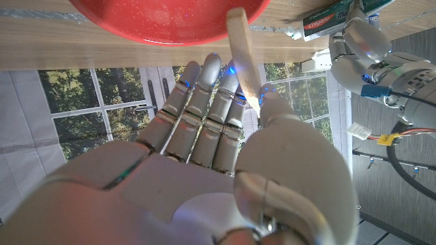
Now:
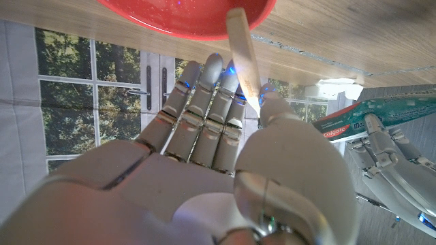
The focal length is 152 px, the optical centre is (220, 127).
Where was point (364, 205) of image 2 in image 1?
[381, 165]
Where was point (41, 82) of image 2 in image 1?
[54, 120]
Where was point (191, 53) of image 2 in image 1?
[188, 58]
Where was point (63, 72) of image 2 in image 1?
[72, 106]
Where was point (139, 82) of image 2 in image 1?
[143, 97]
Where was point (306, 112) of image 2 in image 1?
[306, 88]
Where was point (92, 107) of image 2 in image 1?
[105, 132]
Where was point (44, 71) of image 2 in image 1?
[55, 109]
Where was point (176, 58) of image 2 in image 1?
[173, 66]
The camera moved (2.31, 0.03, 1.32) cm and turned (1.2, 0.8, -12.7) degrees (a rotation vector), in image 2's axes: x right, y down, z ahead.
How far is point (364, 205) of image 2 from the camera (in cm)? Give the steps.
Same point in image 1: (381, 165)
Lens distortion: small, but non-square pixels can throw off triangulation
Depth ~ 145.5 cm
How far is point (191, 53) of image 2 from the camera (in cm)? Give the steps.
Same point in image 1: (188, 58)
Lens distortion: small, but non-square pixels can throw off triangulation
Depth ~ 43.1 cm
